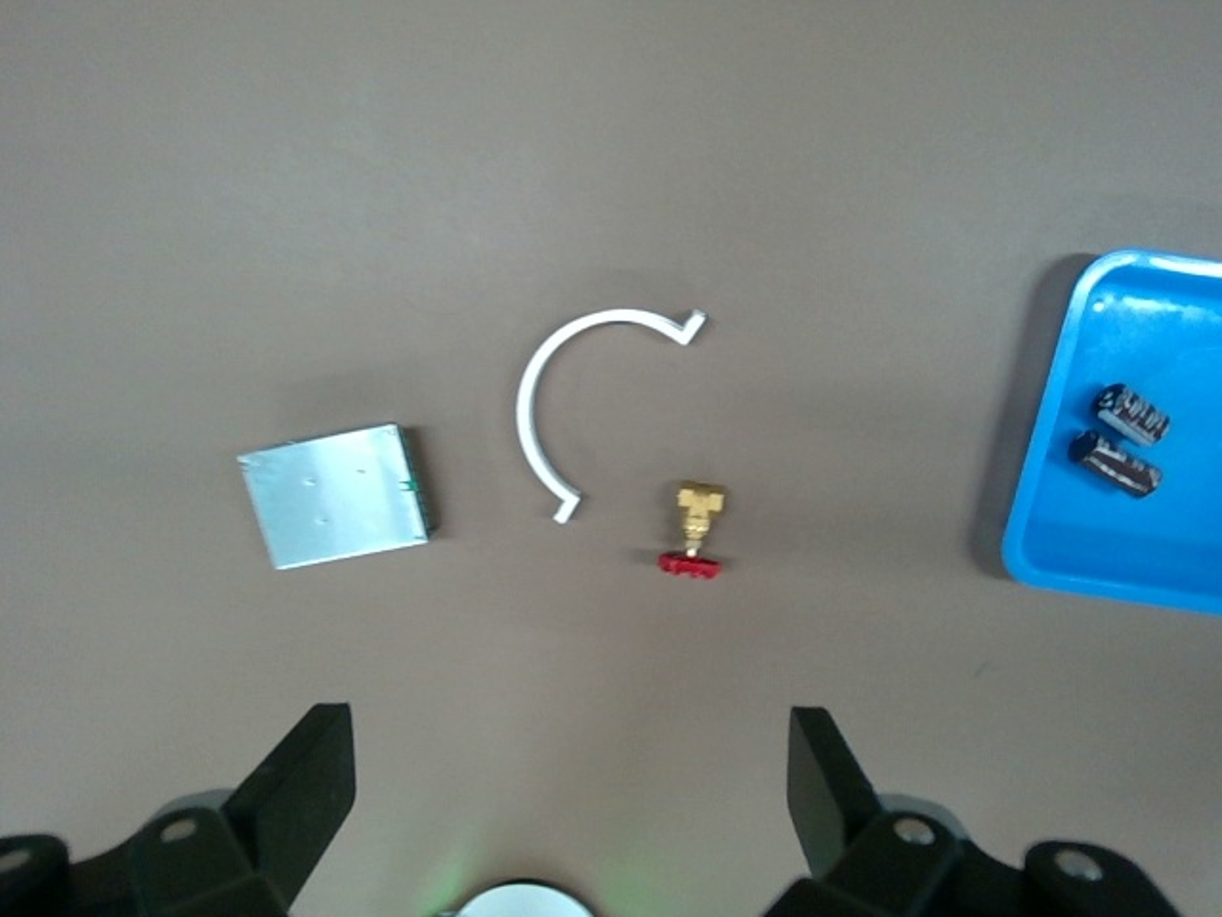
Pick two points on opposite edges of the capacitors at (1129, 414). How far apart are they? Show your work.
True span ≈ 5.6 cm
Edge pixels: (1099, 393), (1162, 437)
Apparent span = sqrt((1162 - 1099)^2 + (437 - 393)^2) = 77 px
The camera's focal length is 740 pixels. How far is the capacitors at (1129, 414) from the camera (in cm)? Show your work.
Depth = focal length * true span / apparent span = 740 * 5.6 / 77 = 53.8 cm
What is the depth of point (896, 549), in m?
0.617
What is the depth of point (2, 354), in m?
0.607
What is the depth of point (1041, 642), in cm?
63.1
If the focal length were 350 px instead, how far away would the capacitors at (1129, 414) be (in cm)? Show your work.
Depth = focal length * true span / apparent span = 350 * 5.6 / 77 = 25.5 cm
